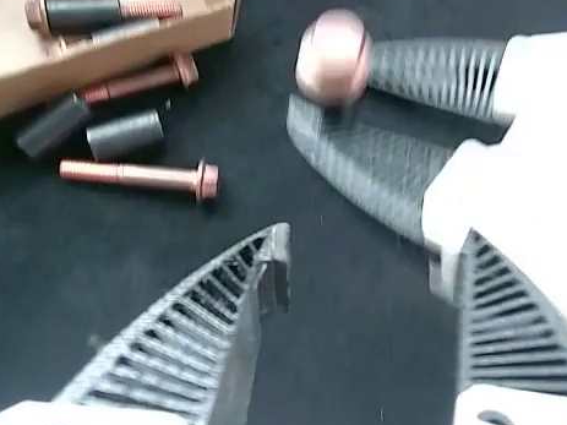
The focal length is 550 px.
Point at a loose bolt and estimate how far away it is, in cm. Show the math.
Position in the image: (138, 176)
Edge pixels: (61, 178), (217, 181)
Span in the image = sqrt((217 - 61)^2 + (181 - 178)^2) = 156 px
True span ≈ 8.4 cm
Depth = focal length * true span / span in the image = 550 * 8.4 / 156 = 29.6 cm
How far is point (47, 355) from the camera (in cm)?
26.0
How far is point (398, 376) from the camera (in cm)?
27.7
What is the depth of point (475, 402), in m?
0.080
